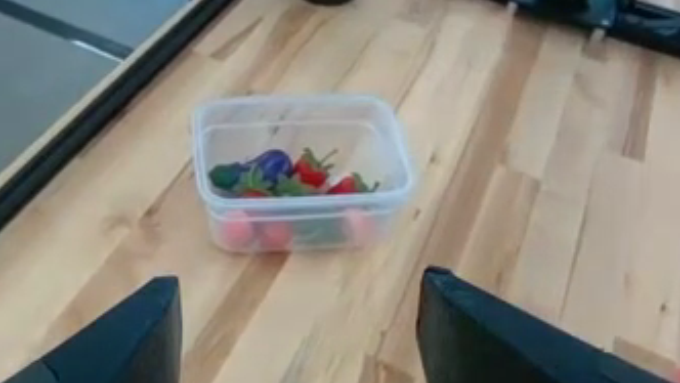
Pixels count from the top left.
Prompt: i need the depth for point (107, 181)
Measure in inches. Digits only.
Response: 23.2

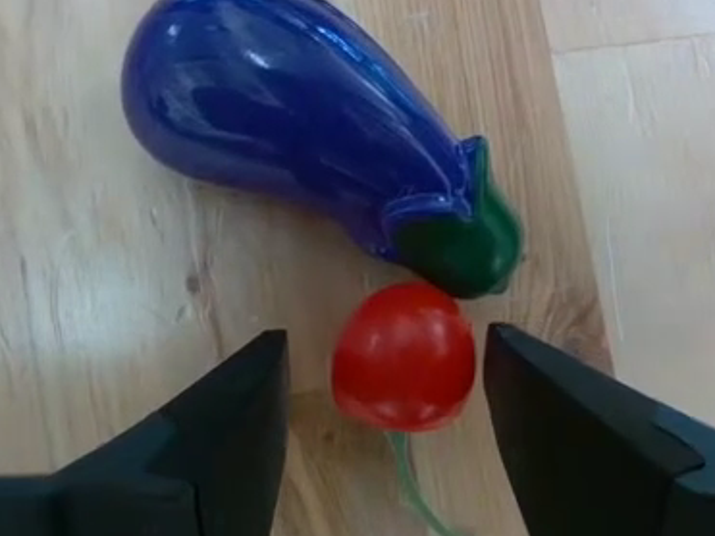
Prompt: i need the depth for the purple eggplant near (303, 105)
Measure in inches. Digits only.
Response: 3.7

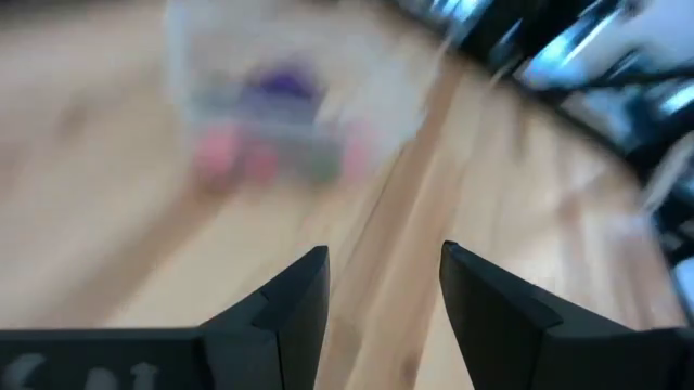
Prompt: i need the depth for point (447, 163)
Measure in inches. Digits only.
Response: 17.3

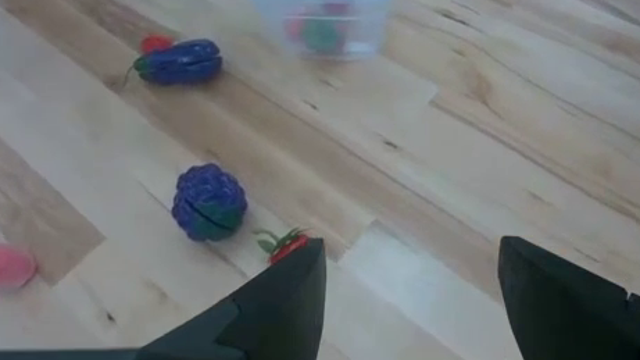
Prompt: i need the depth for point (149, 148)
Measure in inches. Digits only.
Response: 15.2

